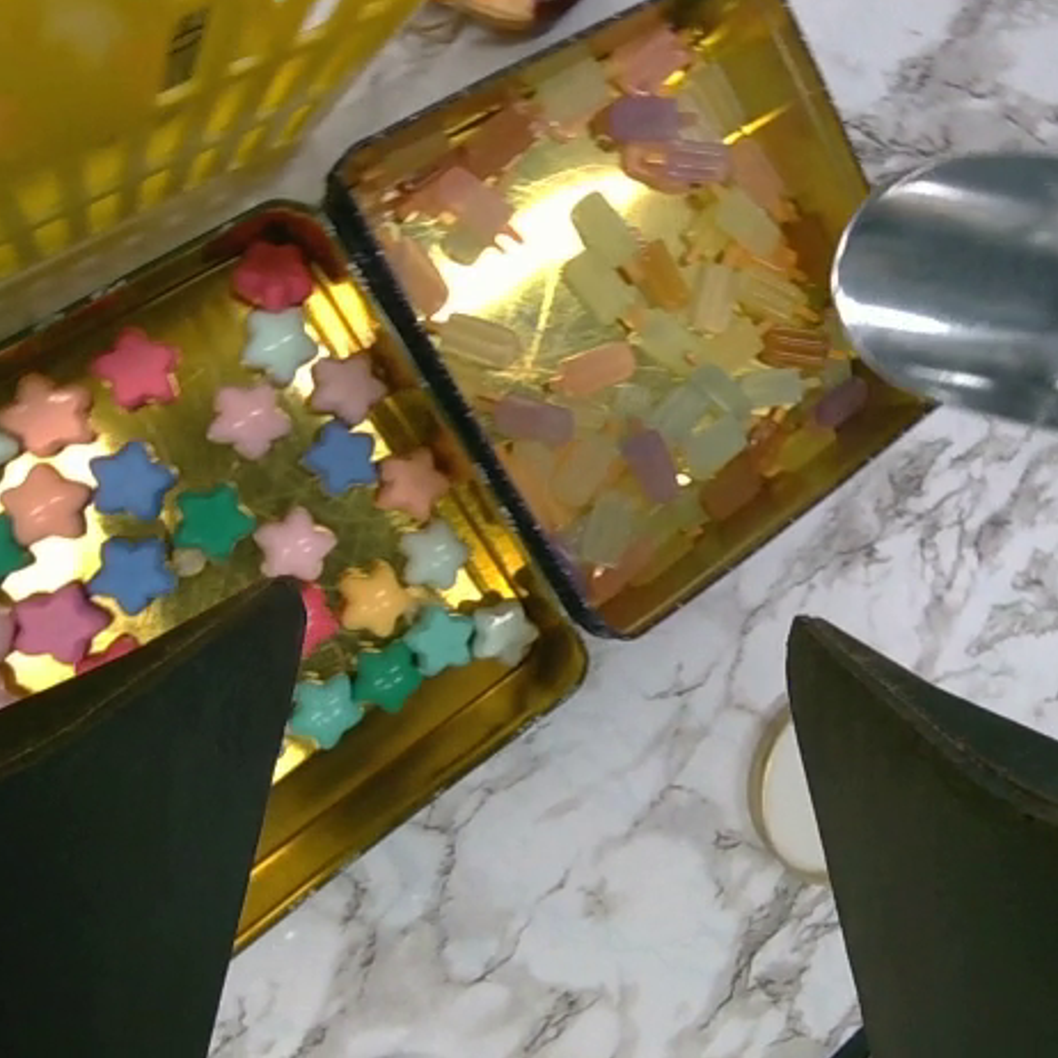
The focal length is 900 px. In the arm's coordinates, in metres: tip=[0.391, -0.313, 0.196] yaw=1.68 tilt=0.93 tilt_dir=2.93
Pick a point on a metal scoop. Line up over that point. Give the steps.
Metal scoop: pixel (1049, 291)
Spot straight below the gripper: (367, 581)
Error right in the image ≈ 0.121 m
Error up in the image ≈ 0.070 m
Image right, in the arm's axes = (cos(yaw), sin(yaw)) = (cos(1.68), sin(1.68)) = (-0.109, 0.994)
Image up, in the arm's axes = (-sin(yaw), cos(yaw)) = (-0.994, -0.109)
Move = error right × image right + error up × image up = 0.121 × (-0.109, 0.994) + 0.070 × (-0.994, -0.109) = (-0.083, 0.113) m
New position = tip + move = (0.391, -0.313) + (-0.083, 0.113) = (0.308, -0.200) m
Distance to move = √((-0.083)² + 0.113²) = 0.140 m
Lined up before moving (within 0.02 m)? 0.140 ≥ 0.02, so no
